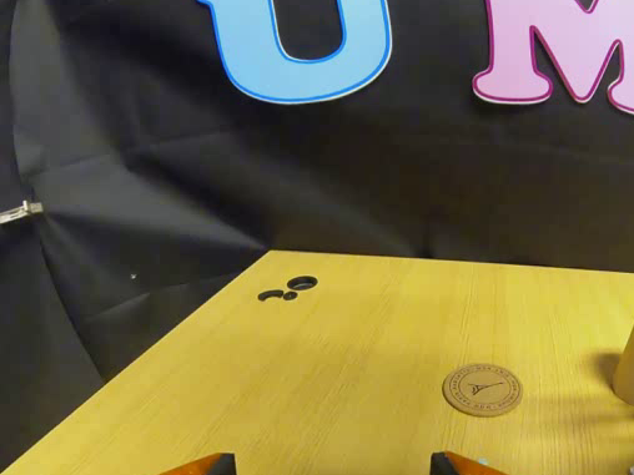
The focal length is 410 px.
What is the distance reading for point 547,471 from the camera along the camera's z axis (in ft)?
0.833

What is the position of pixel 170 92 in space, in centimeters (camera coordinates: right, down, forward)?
(-27.2, -31.2, 66.8)

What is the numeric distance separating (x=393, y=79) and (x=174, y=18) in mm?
415

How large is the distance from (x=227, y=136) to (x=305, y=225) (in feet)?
0.767

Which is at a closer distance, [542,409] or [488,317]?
[542,409]

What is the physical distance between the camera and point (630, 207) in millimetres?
513

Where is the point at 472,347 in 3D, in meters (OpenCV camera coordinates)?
(0.196, 0.154, 0.458)

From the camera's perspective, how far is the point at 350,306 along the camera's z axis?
592mm

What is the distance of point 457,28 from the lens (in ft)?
1.585

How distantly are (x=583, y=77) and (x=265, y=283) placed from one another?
2.137ft

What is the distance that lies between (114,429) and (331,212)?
523 millimetres

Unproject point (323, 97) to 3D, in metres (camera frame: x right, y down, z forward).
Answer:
(0.008, -0.250, 0.593)

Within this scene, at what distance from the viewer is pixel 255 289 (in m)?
0.677

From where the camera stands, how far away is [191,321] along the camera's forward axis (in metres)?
0.596

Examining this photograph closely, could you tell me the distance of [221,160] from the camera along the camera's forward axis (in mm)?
706

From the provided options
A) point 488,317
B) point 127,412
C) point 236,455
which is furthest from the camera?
point 488,317

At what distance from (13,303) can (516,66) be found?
39.87 inches

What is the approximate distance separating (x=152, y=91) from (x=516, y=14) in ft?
2.074

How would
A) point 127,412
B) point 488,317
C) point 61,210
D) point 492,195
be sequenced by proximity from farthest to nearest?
1. point 61,210
2. point 492,195
3. point 488,317
4. point 127,412

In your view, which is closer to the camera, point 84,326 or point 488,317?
point 488,317

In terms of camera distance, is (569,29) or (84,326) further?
(84,326)

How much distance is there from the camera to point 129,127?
70.5 cm

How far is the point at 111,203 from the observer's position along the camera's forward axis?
71.6 centimetres
